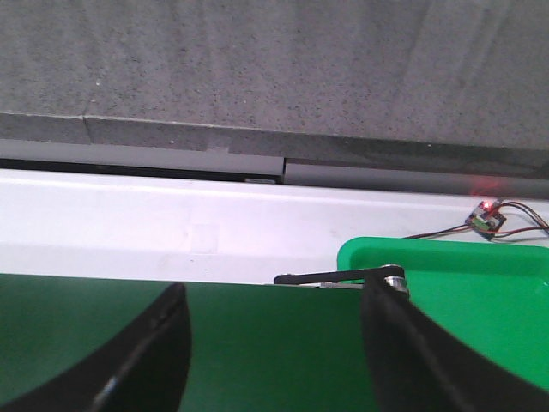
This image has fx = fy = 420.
Q: I'm trying to figure out if pixel x=367, y=324 or pixel x=151, y=16 is closer to the camera. Which? Return JSON.
A: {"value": "pixel x=367, y=324"}
Q: I'm trying to figure out if pixel x=43, y=75 or pixel x=335, y=41 is closer to the camera. Which? Return JSON.
A: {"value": "pixel x=43, y=75"}
Q: Please tell me the depth of pixel x=253, y=156 as seen from the camera. [cm] Return JSON.
A: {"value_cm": 51.8}
Q: What's the range from the camera to pixel x=234, y=97 (cm)? Return JSON.
A: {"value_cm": 50.1}
Q: How far is pixel x=62, y=26 from me, looking through this camera (cm)? Return JSON.
A: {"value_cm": 56.8}
Q: Roughly how far is pixel x=62, y=26 from pixel x=43, y=75 in the actual scene (cm)? Return JSON.
A: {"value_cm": 11.2}
Q: How far are pixel x=234, y=97 and pixel x=151, y=16 from each other (cm)? Return JSON.
A: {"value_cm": 21.3}
